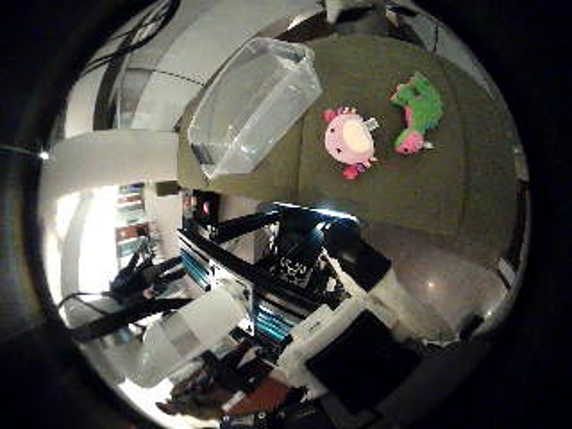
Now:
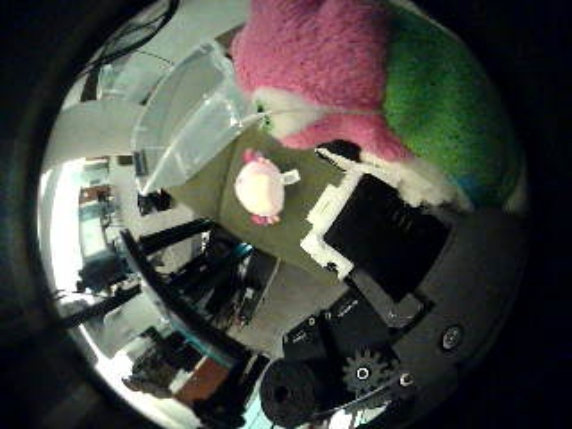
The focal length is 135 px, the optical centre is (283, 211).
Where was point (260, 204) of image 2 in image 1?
[359, 143]
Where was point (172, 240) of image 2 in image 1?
[247, 226]
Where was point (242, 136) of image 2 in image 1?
[309, 112]
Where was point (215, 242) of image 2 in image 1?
[286, 233]
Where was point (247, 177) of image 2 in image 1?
[341, 124]
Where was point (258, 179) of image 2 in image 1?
[352, 123]
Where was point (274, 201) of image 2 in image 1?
[369, 140]
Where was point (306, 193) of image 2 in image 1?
[385, 140]
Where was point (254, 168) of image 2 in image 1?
[344, 117]
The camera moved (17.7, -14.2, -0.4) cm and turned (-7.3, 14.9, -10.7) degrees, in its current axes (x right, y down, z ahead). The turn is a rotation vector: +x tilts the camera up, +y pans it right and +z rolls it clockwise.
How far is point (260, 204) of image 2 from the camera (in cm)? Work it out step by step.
Match in image 1: (359, 143)
Lens distortion: too large to triangulate
Depth by eye ≈ 27.9 cm
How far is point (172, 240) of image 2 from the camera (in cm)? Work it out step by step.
Match in image 1: (247, 226)
Lens distortion: too large to triangulate
Depth by eye ≈ 40.2 cm
